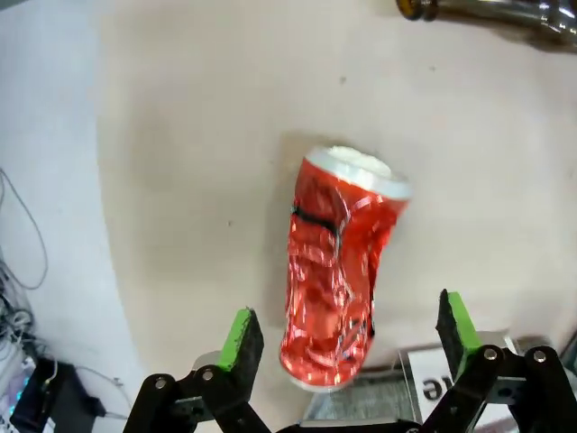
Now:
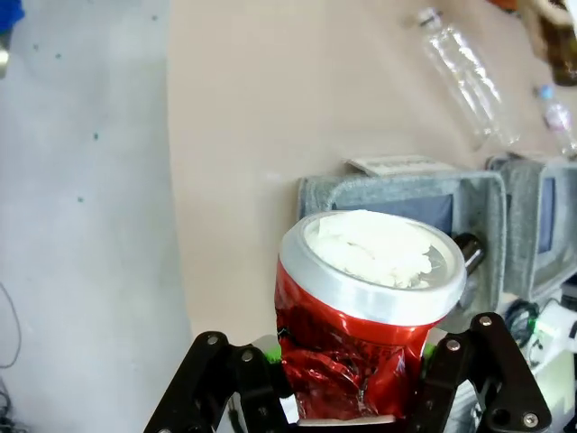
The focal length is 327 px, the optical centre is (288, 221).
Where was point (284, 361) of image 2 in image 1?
on the gripper
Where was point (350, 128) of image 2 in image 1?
[427, 309]
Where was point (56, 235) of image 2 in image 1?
[84, 168]
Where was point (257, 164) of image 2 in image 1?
hidden
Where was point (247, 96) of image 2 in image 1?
[254, 256]
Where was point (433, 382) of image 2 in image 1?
on the gripper
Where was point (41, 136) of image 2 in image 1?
[72, 60]
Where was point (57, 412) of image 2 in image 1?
[72, 329]
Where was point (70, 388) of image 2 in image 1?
[88, 311]
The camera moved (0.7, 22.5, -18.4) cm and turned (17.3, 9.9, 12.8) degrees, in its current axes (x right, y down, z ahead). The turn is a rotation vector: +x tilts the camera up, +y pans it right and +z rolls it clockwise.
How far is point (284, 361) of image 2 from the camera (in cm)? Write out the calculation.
Match in image 1: it moves with the camera, so can't triangulate
Depth by eye: about 10.2 cm
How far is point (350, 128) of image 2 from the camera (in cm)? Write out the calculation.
Match in image 1: (427, 309)
Lens distortion: too large to triangulate
Depth by eye: about 39.3 cm
